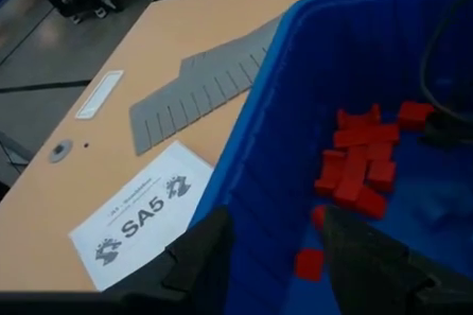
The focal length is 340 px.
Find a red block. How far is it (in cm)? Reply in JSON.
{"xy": [309, 257], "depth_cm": 43.4}
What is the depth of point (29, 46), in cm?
412.4
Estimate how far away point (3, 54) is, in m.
4.321
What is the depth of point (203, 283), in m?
0.063
